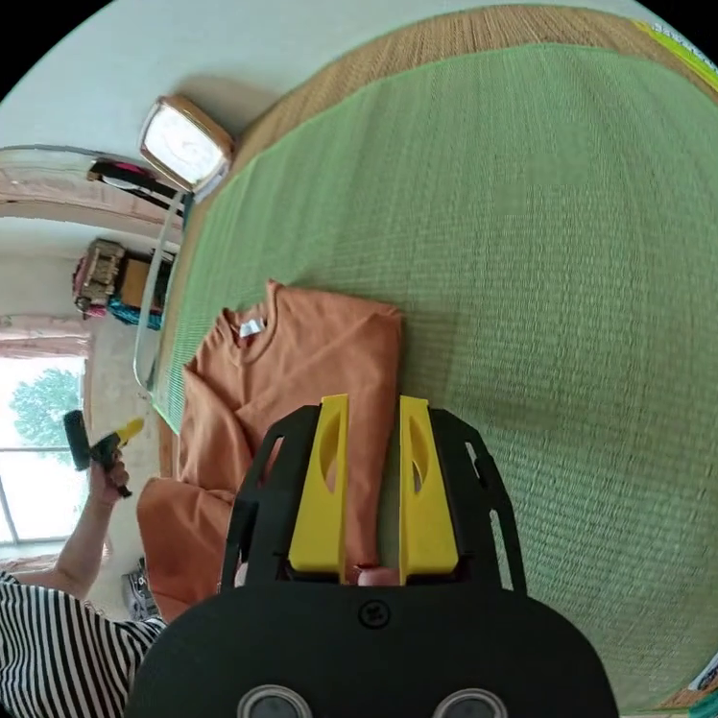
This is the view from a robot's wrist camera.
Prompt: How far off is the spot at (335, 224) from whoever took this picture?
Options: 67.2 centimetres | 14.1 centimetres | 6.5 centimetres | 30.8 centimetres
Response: 30.8 centimetres

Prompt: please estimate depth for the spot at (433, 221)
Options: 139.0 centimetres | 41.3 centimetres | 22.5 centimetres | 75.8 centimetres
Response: 22.5 centimetres

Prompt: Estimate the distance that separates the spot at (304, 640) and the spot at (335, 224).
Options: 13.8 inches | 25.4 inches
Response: 13.8 inches

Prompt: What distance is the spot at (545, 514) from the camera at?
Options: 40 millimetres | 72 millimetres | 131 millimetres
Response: 131 millimetres

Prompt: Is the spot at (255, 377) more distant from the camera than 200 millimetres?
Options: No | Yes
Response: Yes

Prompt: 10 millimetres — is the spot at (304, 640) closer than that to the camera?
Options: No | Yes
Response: No

